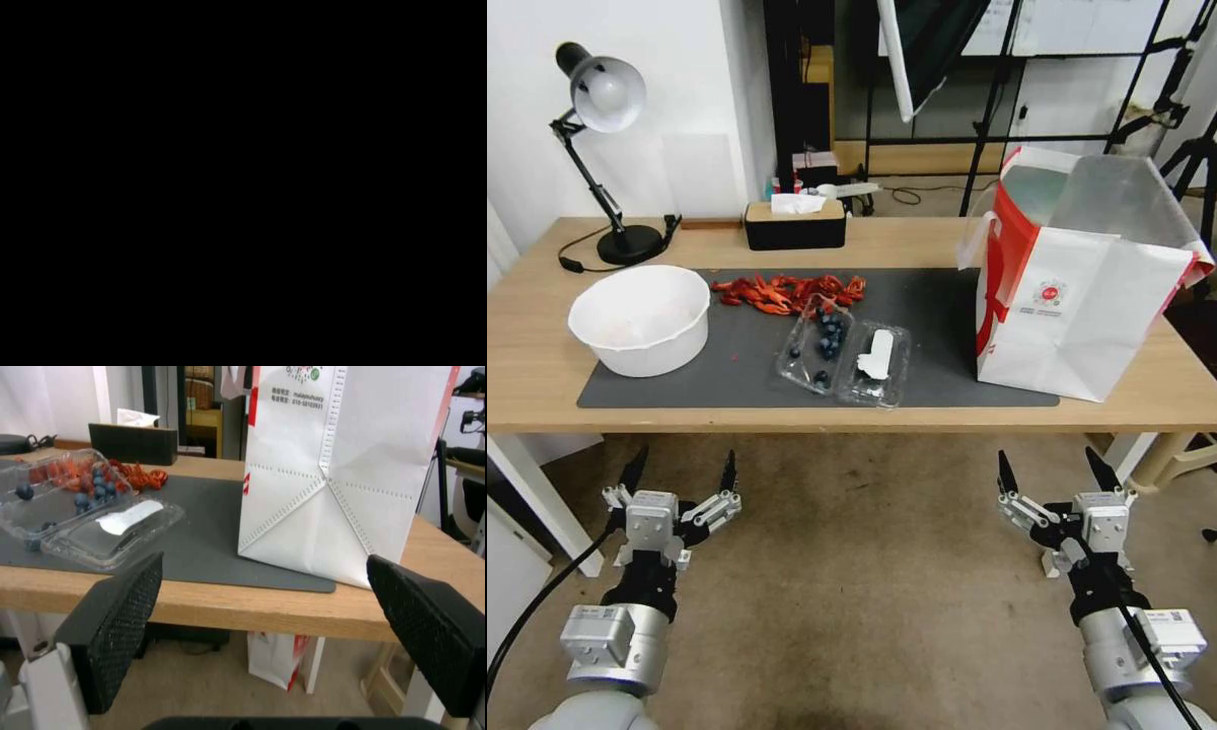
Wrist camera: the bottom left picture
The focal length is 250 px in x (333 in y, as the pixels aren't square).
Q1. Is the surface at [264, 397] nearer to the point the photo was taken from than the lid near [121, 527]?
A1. yes

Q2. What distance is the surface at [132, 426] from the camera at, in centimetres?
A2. Somewhere near 70.0 cm.

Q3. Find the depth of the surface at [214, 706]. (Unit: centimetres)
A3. 107.0 cm, roughly.

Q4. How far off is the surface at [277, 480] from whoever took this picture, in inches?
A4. It's 11.9 in away.

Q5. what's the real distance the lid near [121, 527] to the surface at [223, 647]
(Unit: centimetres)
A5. Somewhere around 101.7 cm.

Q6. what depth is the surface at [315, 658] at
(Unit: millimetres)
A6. That's 1075 mm.

